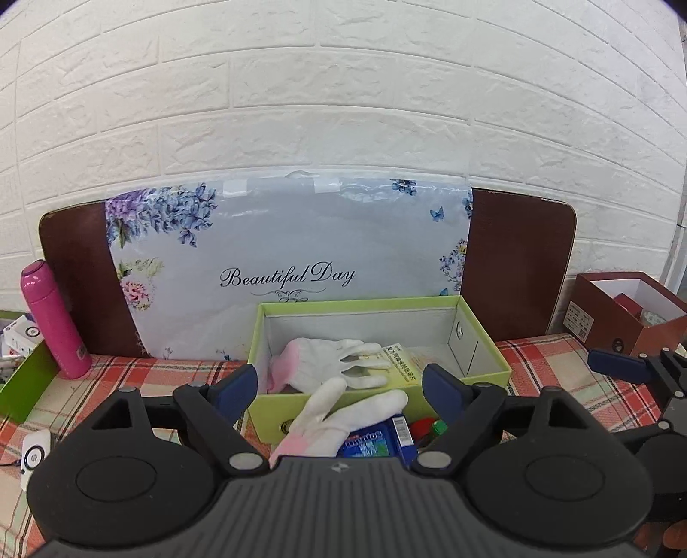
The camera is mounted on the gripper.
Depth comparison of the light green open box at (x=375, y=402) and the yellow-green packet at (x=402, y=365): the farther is the yellow-green packet.
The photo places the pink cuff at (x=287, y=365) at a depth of 38.8 cm.
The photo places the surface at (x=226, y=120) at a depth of 32.2 cm.
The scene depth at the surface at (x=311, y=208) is 36.1 cm.
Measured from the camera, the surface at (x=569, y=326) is 48.3 cm away.
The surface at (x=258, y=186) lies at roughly 34.6 cm from the camera.
